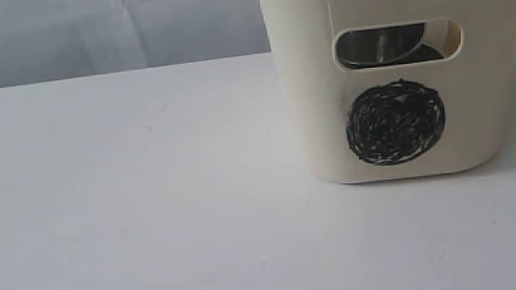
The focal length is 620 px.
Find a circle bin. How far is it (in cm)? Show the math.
Position in the image: (407, 118)
Edges: (278, 72), (510, 72)
Span in pixels = 510 - 278 = 232 px
True span ≈ 15.3 cm
Distance = focal length * true span / span in pixels = 620 * 15.3 / 232 = 40.9 cm
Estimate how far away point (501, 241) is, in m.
0.385
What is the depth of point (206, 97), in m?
0.618
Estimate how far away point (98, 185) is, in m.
0.498
